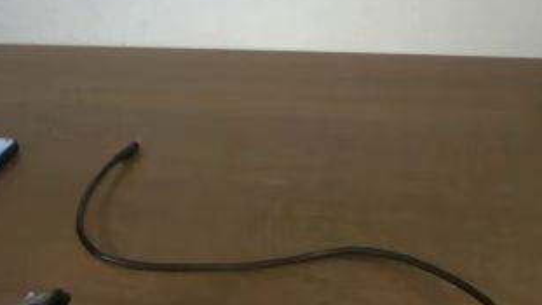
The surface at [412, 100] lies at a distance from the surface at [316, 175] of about 15 centimetres.
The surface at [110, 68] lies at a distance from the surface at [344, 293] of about 43 centimetres.
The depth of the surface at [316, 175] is 44 centimetres.
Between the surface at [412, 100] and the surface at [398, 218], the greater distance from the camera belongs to the surface at [412, 100].
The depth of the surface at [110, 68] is 65 centimetres.
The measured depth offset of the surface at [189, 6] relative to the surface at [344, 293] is 32 centimetres.
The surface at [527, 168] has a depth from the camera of 41 centimetres.
